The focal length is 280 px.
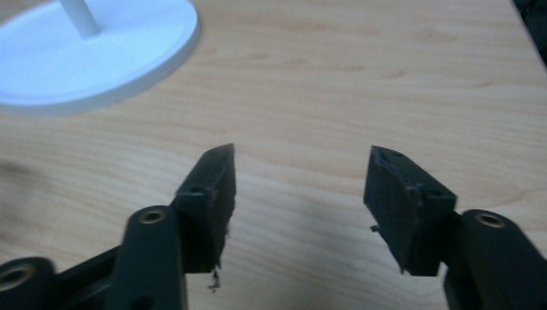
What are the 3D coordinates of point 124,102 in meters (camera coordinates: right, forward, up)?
(-0.119, 0.224, 0.042)

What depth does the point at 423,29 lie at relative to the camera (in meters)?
0.27

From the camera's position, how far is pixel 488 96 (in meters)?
0.21

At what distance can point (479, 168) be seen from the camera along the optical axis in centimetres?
16.9

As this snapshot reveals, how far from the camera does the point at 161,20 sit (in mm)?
283

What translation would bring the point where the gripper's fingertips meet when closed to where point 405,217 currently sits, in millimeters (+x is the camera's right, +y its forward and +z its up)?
(27, -37, -10)

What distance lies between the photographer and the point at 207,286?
0.14m

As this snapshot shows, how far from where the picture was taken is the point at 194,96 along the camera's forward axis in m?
0.23

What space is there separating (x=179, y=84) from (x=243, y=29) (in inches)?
3.89

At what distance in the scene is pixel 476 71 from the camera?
0.23 m

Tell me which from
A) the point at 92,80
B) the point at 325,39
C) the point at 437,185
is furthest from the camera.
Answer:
the point at 325,39

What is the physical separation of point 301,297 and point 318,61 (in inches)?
7.47

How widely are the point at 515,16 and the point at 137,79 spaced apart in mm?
360

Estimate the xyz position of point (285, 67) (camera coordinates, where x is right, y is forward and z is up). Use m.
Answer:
(0.011, 0.242, 0.075)

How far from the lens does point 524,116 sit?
19.3 cm

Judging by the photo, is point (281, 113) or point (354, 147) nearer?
point (354, 147)

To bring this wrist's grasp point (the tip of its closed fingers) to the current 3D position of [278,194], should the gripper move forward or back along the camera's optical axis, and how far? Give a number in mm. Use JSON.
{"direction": "forward", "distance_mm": 53}

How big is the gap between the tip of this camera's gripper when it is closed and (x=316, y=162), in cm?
6.9

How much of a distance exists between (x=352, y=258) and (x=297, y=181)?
5.3cm

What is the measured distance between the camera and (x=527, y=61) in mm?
231

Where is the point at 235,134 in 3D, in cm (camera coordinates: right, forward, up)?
(-2.6, 19.6, 1.4)

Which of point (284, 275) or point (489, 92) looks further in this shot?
point (489, 92)

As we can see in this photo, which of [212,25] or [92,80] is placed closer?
[92,80]

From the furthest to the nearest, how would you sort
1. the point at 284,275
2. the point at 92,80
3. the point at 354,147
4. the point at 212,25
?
the point at 212,25 > the point at 92,80 > the point at 354,147 > the point at 284,275

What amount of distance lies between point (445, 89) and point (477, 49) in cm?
7.0

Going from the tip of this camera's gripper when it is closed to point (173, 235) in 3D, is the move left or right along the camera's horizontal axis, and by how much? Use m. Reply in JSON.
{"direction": "left", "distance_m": 0.031}

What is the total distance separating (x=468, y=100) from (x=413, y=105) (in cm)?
4.2
